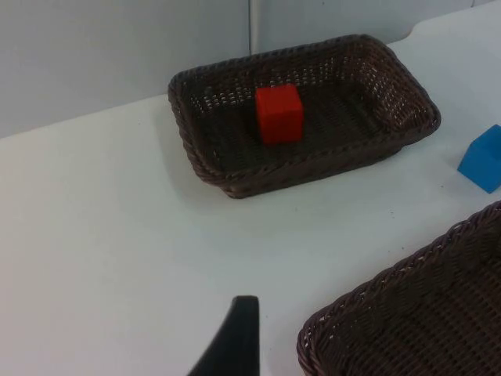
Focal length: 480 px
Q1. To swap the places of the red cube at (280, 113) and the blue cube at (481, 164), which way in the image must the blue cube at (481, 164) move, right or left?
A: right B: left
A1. B

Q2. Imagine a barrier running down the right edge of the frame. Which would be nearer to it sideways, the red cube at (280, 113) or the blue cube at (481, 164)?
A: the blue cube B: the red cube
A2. A

